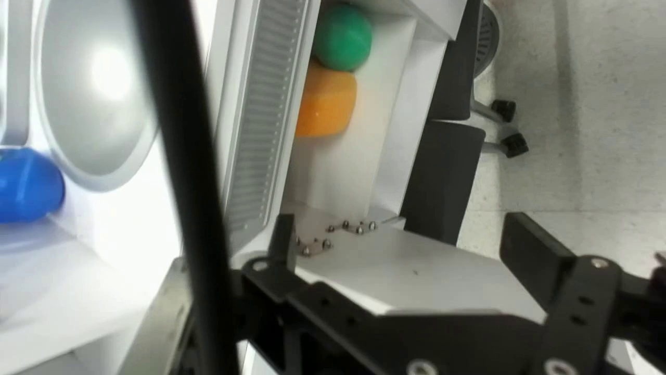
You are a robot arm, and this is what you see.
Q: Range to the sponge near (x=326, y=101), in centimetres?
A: 41.0 cm
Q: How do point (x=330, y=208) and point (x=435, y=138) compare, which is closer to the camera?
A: point (x=330, y=208)
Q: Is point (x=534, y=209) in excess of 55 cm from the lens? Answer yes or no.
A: yes
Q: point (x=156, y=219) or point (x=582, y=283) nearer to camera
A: point (x=582, y=283)
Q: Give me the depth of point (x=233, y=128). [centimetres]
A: 20.1 cm
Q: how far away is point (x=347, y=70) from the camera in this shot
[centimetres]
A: 43.2 cm
